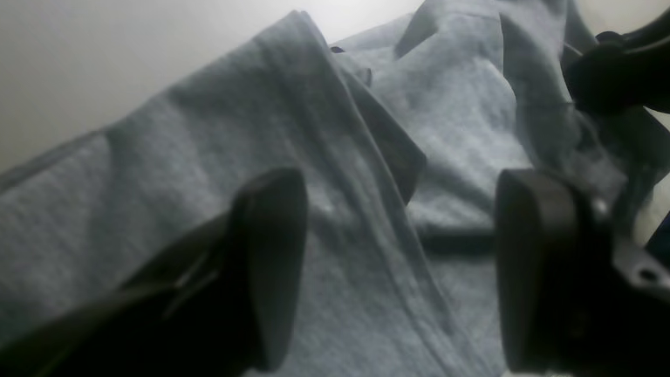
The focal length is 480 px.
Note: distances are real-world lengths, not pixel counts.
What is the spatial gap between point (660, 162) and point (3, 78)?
35.3cm

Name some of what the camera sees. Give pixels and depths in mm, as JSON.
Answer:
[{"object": "cloth", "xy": [336, 195], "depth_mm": 203}]

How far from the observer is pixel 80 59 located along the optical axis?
0.190 m

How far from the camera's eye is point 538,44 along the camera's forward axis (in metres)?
0.259

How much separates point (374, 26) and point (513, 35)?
0.077 m

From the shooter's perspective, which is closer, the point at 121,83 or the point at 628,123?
the point at 121,83

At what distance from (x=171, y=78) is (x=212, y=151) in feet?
0.114

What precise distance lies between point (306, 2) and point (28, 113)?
12.3 centimetres

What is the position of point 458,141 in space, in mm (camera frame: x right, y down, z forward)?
(63, -23, 235)

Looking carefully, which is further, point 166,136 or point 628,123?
point 628,123

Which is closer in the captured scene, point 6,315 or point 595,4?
point 6,315

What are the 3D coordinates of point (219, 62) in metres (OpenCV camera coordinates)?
(-0.043, -0.048, 0.197)

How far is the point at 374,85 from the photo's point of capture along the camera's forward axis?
220mm

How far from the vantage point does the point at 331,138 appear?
20.3 cm

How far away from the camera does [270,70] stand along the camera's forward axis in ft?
0.648

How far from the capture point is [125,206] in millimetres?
177

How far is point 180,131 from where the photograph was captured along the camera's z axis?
18.8cm

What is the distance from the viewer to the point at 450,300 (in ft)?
0.724
